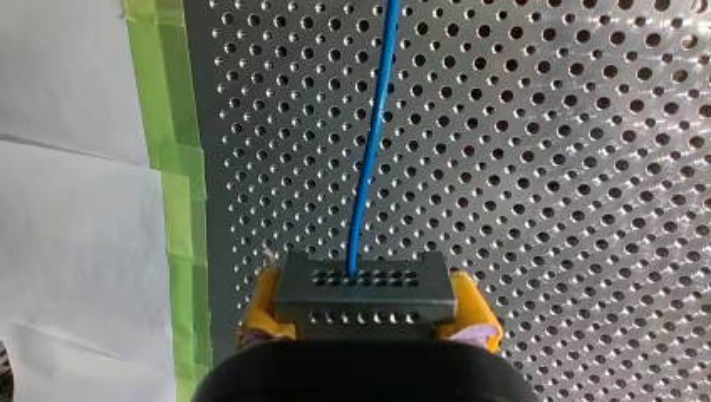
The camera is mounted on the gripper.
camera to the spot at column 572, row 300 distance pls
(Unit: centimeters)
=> around 39.3 centimeters
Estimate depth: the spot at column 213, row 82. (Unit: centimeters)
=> around 38.8 centimeters
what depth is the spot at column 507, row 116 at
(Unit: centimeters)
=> around 34.5 centimeters
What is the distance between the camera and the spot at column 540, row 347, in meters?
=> around 0.413 meters
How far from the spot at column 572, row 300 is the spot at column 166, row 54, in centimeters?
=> around 36.6 centimeters
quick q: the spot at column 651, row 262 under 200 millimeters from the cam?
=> nope
